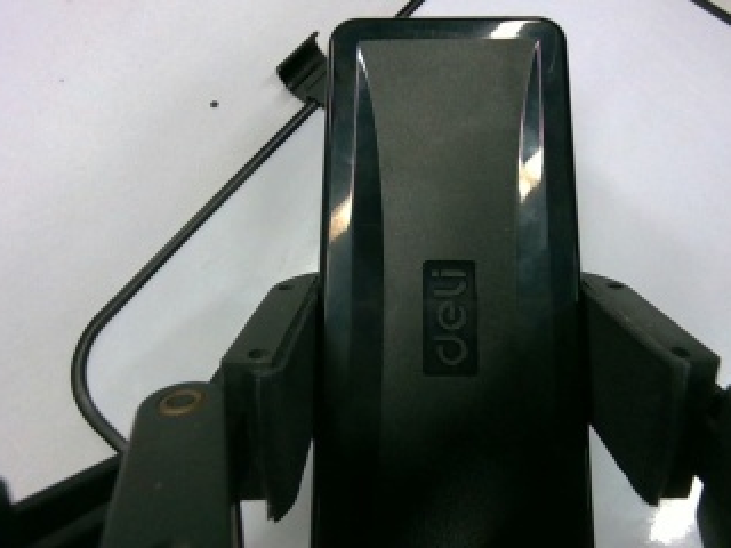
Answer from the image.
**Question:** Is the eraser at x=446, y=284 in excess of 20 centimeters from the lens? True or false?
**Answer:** false

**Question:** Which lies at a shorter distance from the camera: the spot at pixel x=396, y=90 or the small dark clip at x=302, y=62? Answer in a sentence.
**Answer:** The spot at pixel x=396, y=90 is closer to the camera.

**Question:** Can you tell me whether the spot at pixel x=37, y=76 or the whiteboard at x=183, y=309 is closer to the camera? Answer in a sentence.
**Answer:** The whiteboard at x=183, y=309 is closer.

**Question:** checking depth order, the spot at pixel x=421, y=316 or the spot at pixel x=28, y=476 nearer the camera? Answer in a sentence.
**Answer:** It's the spot at pixel x=421, y=316.

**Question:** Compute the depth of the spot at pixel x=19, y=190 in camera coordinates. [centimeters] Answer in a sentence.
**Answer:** I'd say 15.0 centimeters.

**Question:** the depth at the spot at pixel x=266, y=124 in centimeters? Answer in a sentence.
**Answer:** The spot at pixel x=266, y=124 sits about 15.1 centimeters away.

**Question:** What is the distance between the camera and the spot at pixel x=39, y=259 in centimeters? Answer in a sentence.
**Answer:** The spot at pixel x=39, y=259 sits about 14.4 centimeters away.

